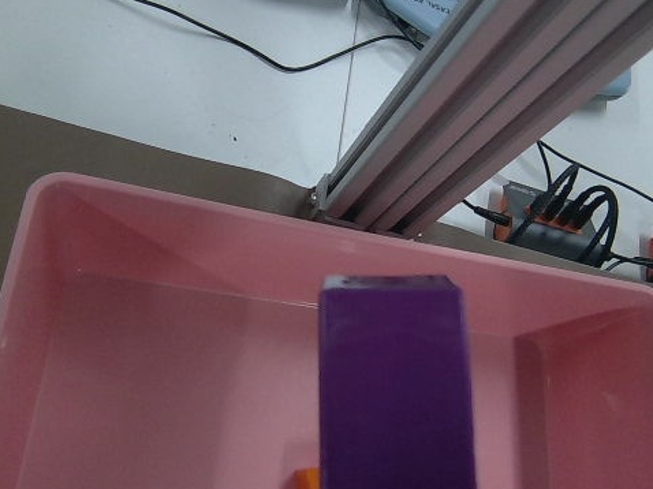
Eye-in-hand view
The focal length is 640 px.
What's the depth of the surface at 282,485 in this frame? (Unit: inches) 13.5 inches.
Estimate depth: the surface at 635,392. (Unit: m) The surface at 635,392 sits about 0.348 metres away.
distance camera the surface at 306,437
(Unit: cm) Looks like 35.6 centimetres.
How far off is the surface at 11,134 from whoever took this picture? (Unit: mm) Estimated at 368 millimetres.
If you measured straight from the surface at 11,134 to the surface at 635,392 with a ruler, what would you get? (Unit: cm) Close to 38.1 centimetres.
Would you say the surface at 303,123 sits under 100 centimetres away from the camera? yes
